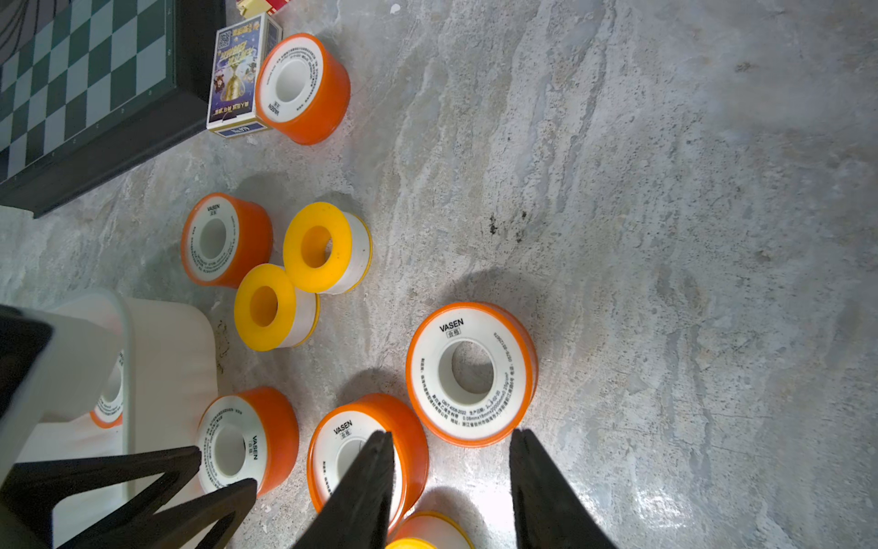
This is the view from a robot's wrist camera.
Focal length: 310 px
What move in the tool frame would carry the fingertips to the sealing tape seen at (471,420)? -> right: 1.2 centimeters; down: 4.5 centimeters; forward: 4.6 centimeters
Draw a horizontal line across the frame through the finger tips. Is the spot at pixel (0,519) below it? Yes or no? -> yes
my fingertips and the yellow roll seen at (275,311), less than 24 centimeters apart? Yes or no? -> yes
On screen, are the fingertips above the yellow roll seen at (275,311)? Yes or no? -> no
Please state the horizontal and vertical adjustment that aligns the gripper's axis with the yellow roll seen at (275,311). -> left: 12.7 centimeters; down: 3.9 centimeters
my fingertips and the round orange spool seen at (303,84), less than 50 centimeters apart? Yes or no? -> yes
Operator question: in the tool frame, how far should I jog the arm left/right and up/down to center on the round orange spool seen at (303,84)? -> left: 10.9 centimeters; up: 10.1 centimeters
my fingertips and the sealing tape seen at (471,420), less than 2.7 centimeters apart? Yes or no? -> no
